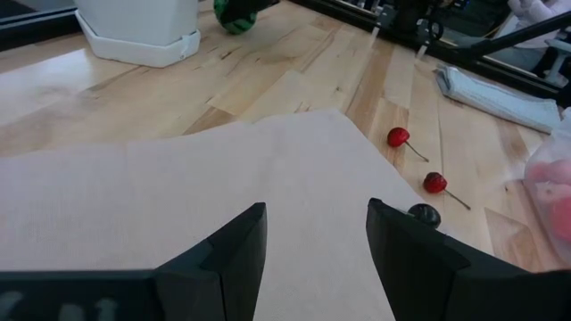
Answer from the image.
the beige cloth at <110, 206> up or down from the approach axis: Down.
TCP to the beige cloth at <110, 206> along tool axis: 7.3 centimetres.
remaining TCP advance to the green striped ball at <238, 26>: 38.3 centimetres.
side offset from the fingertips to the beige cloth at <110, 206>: Left 13.0 centimetres.
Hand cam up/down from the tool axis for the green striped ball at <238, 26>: Up.
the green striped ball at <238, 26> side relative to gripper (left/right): Left.
